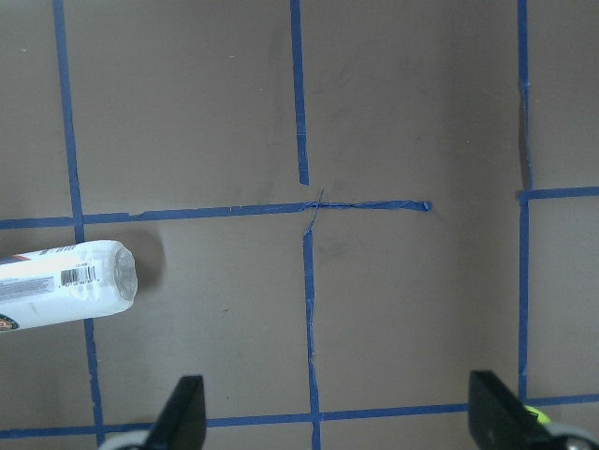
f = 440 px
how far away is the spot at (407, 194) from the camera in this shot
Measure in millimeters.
approx. 475 millimetres
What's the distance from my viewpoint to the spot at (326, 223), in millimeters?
approx. 477 millimetres
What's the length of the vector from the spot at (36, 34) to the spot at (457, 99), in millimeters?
approx. 446 millimetres
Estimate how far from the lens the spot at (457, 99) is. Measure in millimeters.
approx. 464 millimetres
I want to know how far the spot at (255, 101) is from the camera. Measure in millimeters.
approx. 461 millimetres
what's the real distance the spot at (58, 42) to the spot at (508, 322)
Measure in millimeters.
approx. 573 millimetres
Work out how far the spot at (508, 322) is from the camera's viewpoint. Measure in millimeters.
approx. 493 millimetres
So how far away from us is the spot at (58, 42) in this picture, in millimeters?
approx. 450 millimetres
